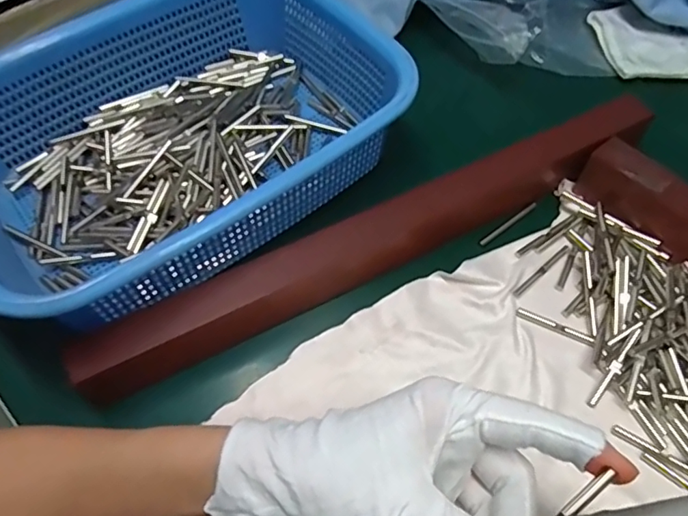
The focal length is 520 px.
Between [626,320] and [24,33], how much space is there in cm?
41.8

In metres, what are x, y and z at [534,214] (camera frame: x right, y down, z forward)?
(0.134, -0.030, 0.360)

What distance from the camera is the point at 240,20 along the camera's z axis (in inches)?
16.87

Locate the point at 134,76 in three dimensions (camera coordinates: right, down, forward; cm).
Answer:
(-15.7, -13.6, 40.6)

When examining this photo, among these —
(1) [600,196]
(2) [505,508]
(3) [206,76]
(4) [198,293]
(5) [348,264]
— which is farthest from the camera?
(3) [206,76]

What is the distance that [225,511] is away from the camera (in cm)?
20.2

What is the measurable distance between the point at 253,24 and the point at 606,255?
321mm

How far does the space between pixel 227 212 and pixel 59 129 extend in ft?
0.65

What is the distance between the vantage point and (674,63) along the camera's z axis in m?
0.42

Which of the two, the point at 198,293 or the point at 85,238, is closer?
the point at 198,293

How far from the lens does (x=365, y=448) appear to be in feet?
0.63

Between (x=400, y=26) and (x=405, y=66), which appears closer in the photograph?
(x=405, y=66)

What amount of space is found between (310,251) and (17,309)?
0.480 feet

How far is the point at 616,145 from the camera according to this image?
13.27 inches

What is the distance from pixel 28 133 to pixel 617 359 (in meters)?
0.41

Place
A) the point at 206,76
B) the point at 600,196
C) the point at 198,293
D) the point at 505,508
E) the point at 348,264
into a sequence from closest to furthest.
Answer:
the point at 505,508 → the point at 198,293 → the point at 348,264 → the point at 600,196 → the point at 206,76

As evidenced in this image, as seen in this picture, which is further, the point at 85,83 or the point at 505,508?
the point at 85,83

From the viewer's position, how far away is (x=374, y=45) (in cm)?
35.1

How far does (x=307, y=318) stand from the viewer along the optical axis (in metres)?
0.32

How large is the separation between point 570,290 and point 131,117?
0.33 m

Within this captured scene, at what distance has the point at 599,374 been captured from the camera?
0.966 ft

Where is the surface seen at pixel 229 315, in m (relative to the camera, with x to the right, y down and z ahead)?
(-0.062, 0.032, 0.286)

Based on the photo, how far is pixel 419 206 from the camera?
32.3cm
